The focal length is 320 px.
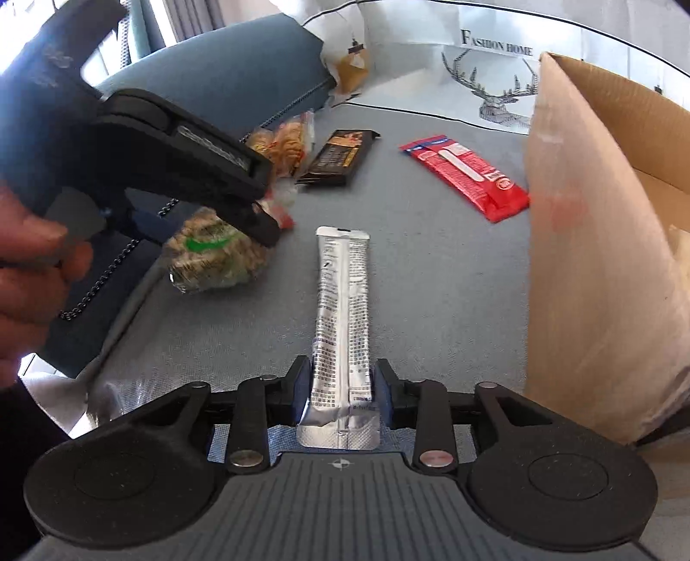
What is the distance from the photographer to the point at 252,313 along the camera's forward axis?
8.32 inches

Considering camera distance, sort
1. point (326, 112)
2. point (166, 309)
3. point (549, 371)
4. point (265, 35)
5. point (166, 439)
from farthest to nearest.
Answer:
point (326, 112) > point (265, 35) > point (166, 309) > point (549, 371) > point (166, 439)

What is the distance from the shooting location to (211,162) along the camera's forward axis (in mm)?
106

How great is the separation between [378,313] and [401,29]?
1.636 ft

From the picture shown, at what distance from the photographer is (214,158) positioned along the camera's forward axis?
0.353 feet

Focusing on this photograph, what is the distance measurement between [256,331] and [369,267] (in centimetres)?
8.9

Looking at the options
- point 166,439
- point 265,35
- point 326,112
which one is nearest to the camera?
point 166,439

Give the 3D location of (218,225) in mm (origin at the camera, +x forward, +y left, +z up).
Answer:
(195, 80, 42)

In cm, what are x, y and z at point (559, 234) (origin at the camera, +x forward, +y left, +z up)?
(14.8, -12.1, 3.1)

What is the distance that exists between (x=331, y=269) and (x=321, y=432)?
10.9 cm

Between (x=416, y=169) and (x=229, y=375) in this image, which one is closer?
(x=229, y=375)

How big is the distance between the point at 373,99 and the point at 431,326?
1.206 feet

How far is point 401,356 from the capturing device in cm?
18.2

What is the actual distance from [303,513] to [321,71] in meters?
0.542

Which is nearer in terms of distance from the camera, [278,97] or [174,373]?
[174,373]

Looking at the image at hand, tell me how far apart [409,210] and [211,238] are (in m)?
0.157

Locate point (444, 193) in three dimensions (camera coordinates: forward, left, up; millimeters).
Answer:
(269, -92, 86)

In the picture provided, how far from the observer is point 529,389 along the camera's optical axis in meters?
0.147

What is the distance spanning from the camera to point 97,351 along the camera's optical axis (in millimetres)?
191

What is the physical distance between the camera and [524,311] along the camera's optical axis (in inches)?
7.36

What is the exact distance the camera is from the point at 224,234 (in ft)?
0.621

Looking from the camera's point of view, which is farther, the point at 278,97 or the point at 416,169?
the point at 278,97

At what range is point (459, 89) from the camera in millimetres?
434
